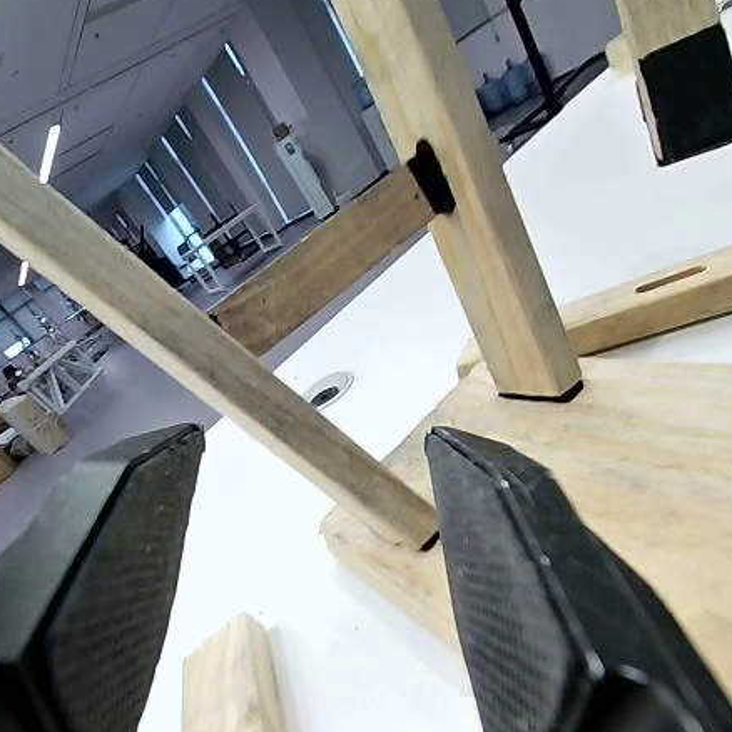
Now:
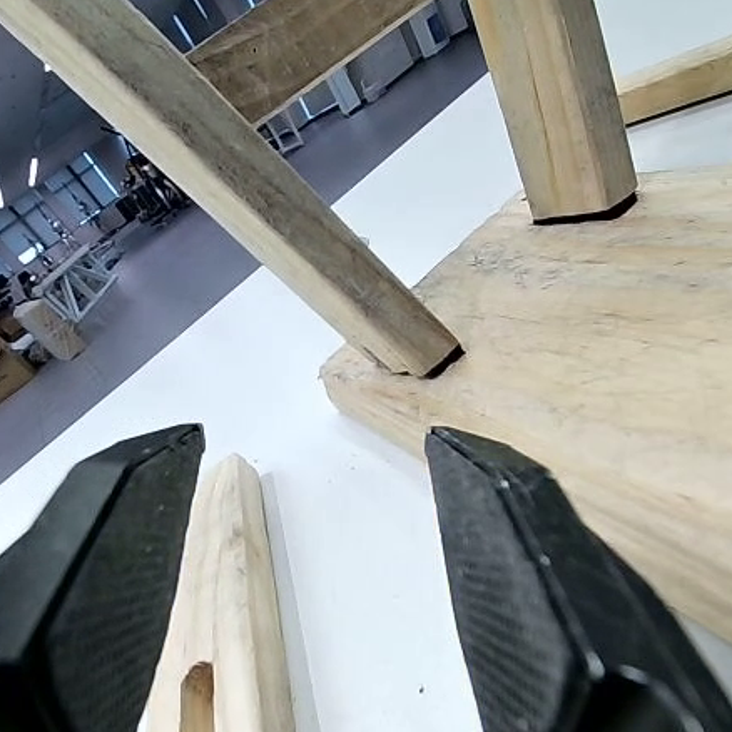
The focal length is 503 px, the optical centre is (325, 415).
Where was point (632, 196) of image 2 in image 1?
[579, 384]
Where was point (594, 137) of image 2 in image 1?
[541, 341]
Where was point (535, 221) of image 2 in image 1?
[500, 394]
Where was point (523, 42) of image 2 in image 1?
[479, 268]
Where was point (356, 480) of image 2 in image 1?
[360, 641]
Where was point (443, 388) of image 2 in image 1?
[435, 564]
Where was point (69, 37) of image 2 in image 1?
[122, 320]
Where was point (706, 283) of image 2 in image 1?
[646, 483]
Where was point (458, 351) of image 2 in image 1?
hidden
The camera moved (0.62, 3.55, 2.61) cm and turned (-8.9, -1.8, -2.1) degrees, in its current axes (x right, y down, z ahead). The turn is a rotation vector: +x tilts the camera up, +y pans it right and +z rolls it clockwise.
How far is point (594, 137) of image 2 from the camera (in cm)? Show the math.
Same point in image 1: (541, 341)
Lens distortion: small
Without the rotation = (541, 341) rotated by (8.9, 1.8, 2.1) degrees = (572, 266)
Shift in y = 266 - 137 = 129 px
Pixels from centre = 266 - 415 = -149 px
Depth = (focal length * move down - pixels from centre * move ahead) / shift = (503 * 3.55 - (-149) * 2.61) / 129 = (1785.65 - (-388.89)) / 129 = 2174.54 / 129 = 16.9 cm
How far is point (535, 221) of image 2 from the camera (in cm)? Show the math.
Same point in image 1: (500, 394)
Lens distortion: small
Without the rotation = (500, 394) rotated by (8.9, 1.8, 2.1) degrees = (523, 321)
Shift in y = 321 - 221 = 100 px
Pixels from centre = 321 - 415 = -94 px
Depth = (focal length * move down - pixels from centre * move ahead) / shift = (503 * 3.55 - (-94) * 2.61) / 100 = (1785.65 - (-245.34)) / 100 = 2030.99 / 100 = 20.3 cm
